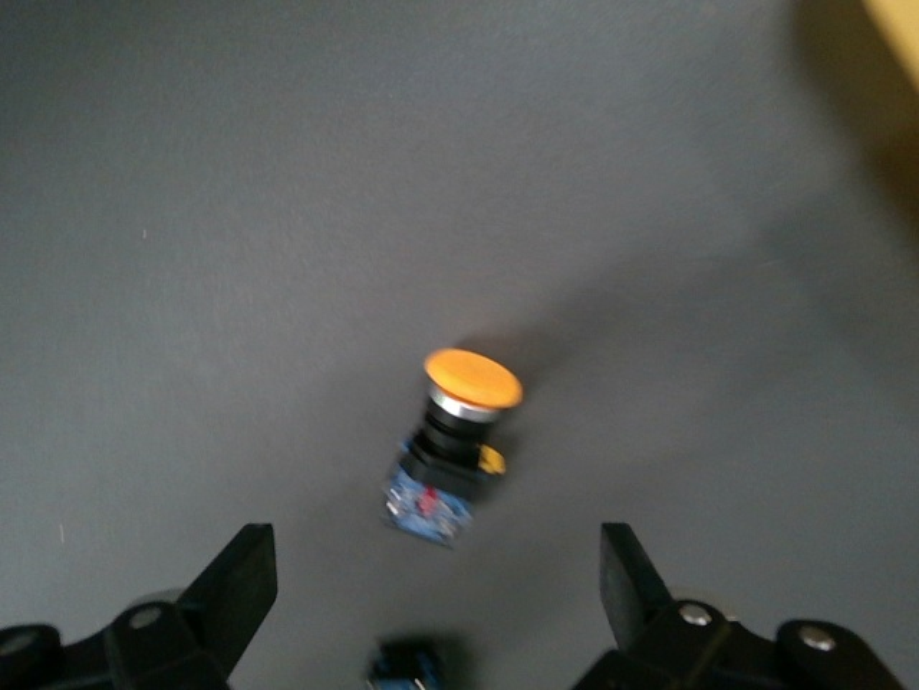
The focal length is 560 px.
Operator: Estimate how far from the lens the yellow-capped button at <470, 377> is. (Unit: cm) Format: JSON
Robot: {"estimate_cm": 22.2}
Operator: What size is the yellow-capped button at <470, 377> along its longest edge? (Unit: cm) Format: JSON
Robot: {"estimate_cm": 4.2}
